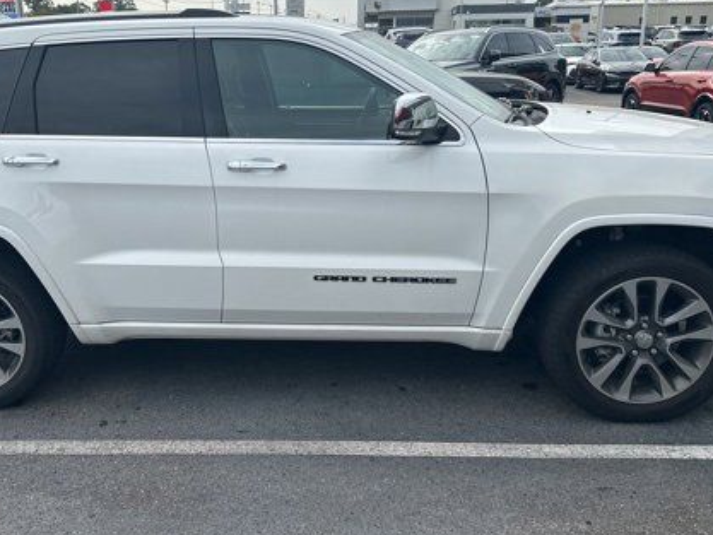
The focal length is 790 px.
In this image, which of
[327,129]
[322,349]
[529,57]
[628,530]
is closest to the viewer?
[628,530]

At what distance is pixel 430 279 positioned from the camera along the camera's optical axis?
142 inches

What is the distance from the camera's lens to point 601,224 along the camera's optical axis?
3.52m

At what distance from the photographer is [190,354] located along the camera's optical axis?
15.0 ft

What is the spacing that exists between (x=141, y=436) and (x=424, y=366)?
1636 millimetres

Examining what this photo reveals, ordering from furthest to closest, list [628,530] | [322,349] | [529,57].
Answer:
[529,57], [322,349], [628,530]

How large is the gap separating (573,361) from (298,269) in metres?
1.34

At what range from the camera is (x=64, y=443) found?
11.8 ft

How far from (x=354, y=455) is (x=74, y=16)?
2.59 metres

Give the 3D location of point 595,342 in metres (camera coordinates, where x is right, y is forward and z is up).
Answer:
(1.10, 3.74, -0.34)

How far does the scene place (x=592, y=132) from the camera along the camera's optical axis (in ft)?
12.4

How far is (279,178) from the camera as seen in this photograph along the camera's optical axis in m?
3.49

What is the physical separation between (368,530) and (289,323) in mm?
1082

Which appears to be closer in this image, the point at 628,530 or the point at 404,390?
the point at 628,530

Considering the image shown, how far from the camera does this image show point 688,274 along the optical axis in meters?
3.64

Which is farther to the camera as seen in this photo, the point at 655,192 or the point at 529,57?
the point at 529,57

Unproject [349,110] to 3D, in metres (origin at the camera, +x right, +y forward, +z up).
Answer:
(-0.03, 3.70, 0.74)

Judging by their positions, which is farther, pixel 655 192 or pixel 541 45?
pixel 541 45

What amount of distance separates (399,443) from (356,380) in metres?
0.69

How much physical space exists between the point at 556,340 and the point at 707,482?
0.83 meters

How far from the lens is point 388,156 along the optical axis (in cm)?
350

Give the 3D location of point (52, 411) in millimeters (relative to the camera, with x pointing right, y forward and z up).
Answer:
(-1546, 3888, -731)

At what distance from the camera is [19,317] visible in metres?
3.73
